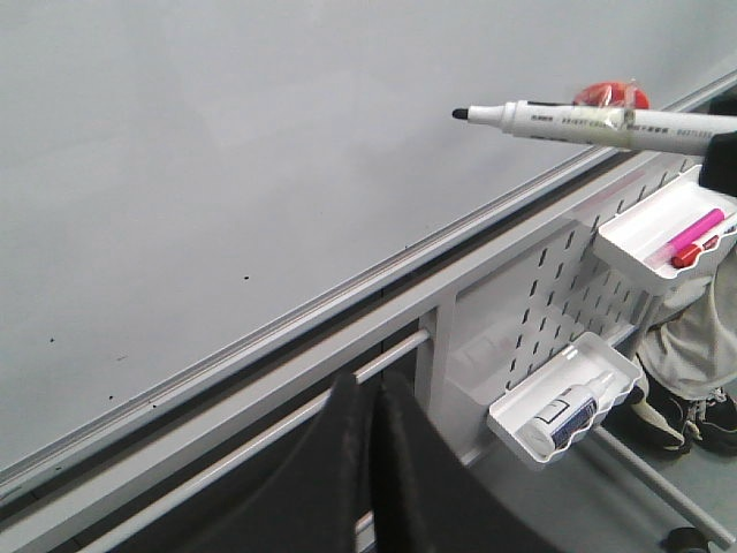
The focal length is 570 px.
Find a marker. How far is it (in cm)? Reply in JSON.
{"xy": [620, 127], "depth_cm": 21.1}
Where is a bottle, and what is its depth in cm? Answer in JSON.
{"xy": [548, 431], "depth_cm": 63.5}
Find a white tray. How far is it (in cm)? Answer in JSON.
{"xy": [590, 356], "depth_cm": 74.3}
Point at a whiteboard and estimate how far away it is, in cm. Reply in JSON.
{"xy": [213, 160], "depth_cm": 24.1}
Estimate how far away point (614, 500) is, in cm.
107.8
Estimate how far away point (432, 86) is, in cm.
30.1
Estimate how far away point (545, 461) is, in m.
0.64
